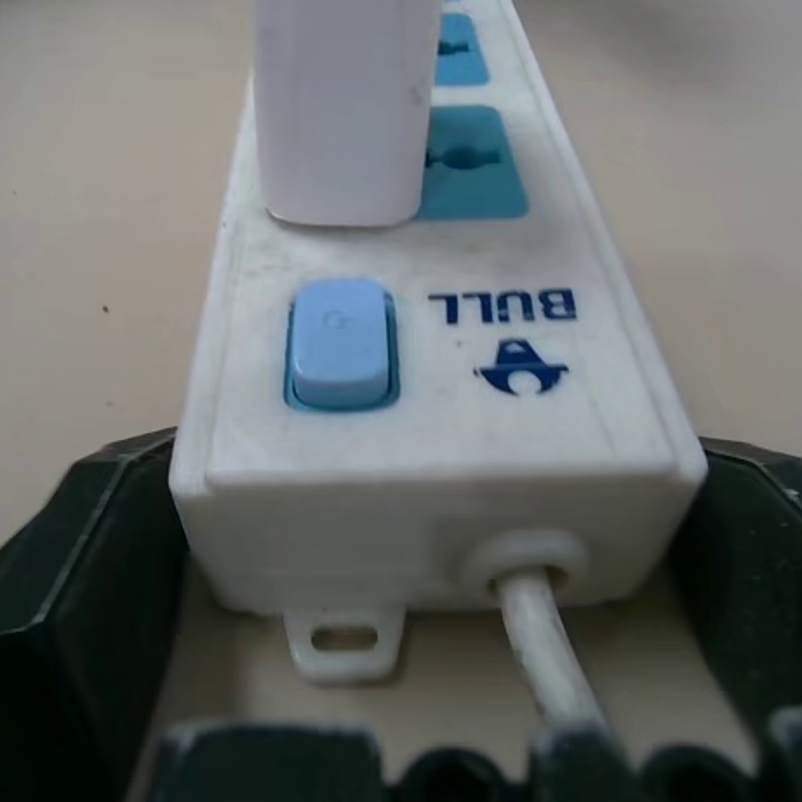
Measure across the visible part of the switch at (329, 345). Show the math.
Real size ≈ 1.2 cm
Edge pixels: (286, 345), (395, 345)
Apparent size = 395 - 286 = 109 px
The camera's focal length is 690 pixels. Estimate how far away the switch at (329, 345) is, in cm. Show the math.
Depth = focal length · real size / apparent size = 690 · 1.2 / 109 = 7.6 cm
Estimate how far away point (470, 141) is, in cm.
10.6
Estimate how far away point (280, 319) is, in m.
0.084
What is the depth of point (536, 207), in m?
0.095
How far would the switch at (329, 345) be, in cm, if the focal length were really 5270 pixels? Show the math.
Depth = focal length · real size / apparent size = 5270 · 1.2 / 109 = 58.0 cm
